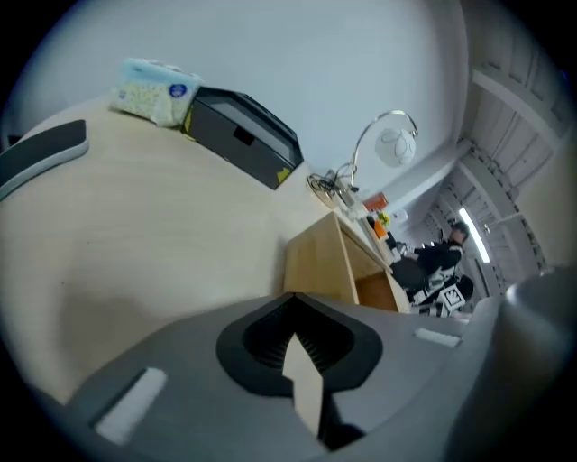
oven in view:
no
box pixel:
(339, 263)
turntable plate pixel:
not visible
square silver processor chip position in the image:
not in this picture
